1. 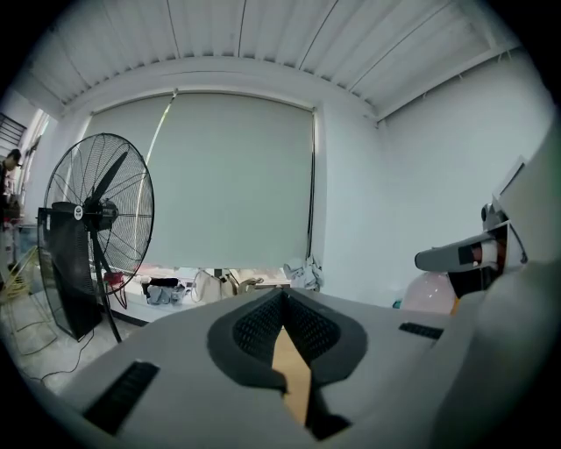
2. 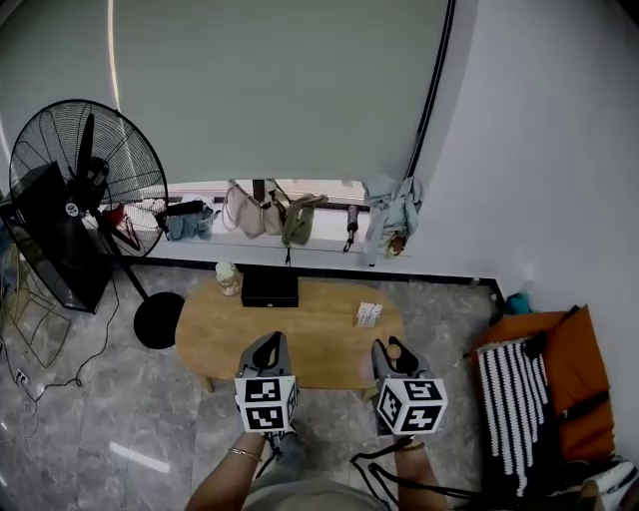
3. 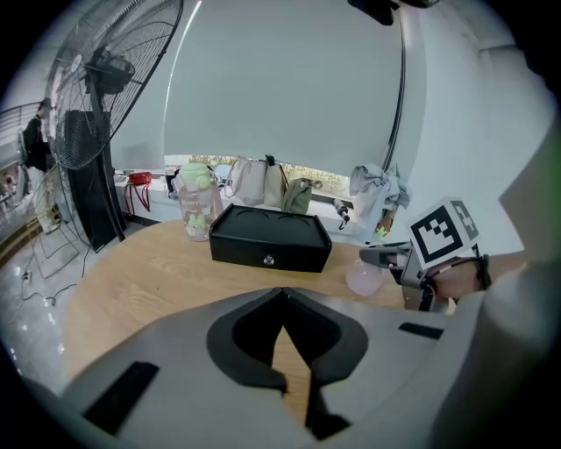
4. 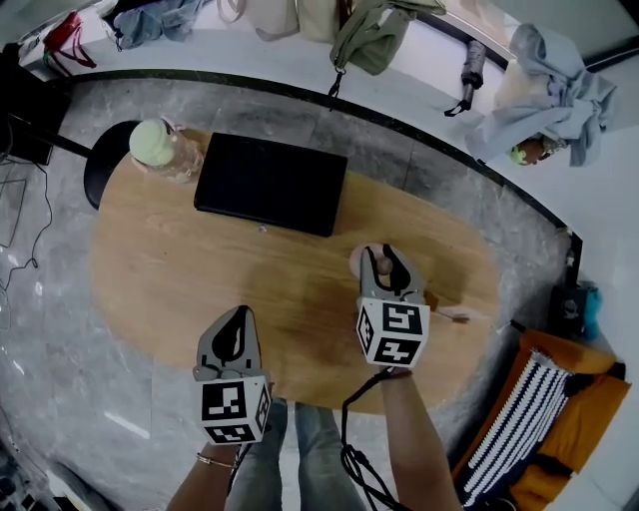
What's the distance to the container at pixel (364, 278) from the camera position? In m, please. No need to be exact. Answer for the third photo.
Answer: Estimated at 0.2 m.
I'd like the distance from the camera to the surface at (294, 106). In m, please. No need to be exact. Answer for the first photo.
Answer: Roughly 1.3 m.
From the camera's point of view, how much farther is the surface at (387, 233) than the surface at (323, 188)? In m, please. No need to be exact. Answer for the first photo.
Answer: Something like 0.2 m.
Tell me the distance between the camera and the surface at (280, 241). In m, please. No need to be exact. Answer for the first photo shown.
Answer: Estimated at 1.3 m.
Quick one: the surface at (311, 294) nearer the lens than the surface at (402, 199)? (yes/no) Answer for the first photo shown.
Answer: yes
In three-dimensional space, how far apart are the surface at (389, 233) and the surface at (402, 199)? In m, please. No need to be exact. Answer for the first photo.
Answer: It's about 0.5 m.
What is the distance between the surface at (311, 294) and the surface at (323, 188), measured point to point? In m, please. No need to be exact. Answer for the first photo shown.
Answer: It's about 1.3 m.
